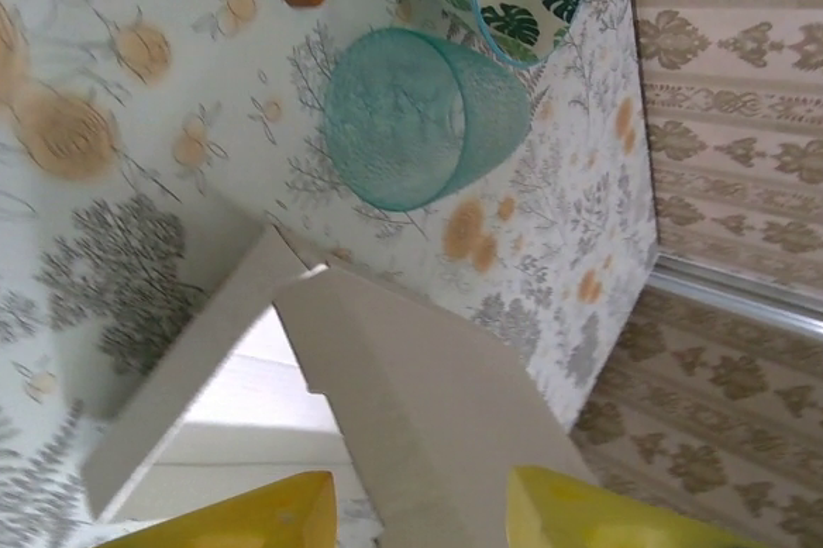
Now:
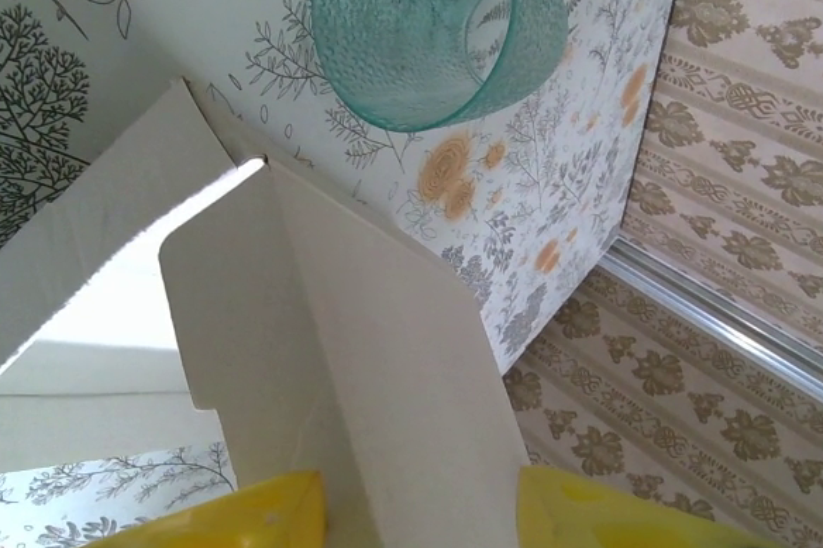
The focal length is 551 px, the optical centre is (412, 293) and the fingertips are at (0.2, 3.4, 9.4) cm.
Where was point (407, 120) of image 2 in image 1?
[413, 201]
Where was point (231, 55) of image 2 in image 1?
[275, 187]
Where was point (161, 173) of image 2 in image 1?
[265, 285]
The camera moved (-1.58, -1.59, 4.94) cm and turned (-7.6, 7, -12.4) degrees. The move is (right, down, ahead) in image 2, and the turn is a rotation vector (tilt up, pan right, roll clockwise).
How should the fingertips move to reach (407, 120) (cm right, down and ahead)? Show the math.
Same point in image 1: (413, 201)
Lens distortion: small
Corrected for the turn = (413, 201) rotated by (7.6, -7, 12.4) degrees = (373, 119)
Parallax in x = 373 - 407 = -34 px
Pixels from centre = 373 - 412 = -39 px
Depth = (focal length * move right - pixels from centre * move ahead) / parallax = (551 * (-1.58) - (-39) * 4.94) / (-34) = (-870.58 - (-192.66)) / (-34) = -677.92 / (-34) = 19.9 cm
Right of the camera = (x - centre x) * depth / focal length = (407 - 412) * 19.9 / 551 = -0.2 cm
Down from the camera = (y - centre y) * depth / focal length = (120 - 293) * 19.9 / 551 = -6.2 cm
Offset = (right, down, depth) - fingertips = (-0.2, -6.2, 19.9) - (0.2, 3.4, 9.4) = (-0.4, -9.6, 10.5) cm
Between the fingers? no
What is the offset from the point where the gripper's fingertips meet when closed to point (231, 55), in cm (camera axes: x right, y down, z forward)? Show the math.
Same point in image 1: (275, 187)
Lens distortion: small, but the shift is too small to rely on once the turn is undone
Depth: about 18.6 cm
Right of the camera = (x - centre x) * depth / focal length = (231 - 412) * 18.6 / 551 = -6.1 cm
Down from the camera = (y - centre y) * depth / focal length = (55 - 293) * 18.6 / 551 = -8.0 cm
Offset = (right, down, depth) - fingertips = (-6.1, -8.0, 18.6) - (0.2, 3.4, 9.4) = (-6.3, -11.4, 9.2) cm
Between the fingers? no
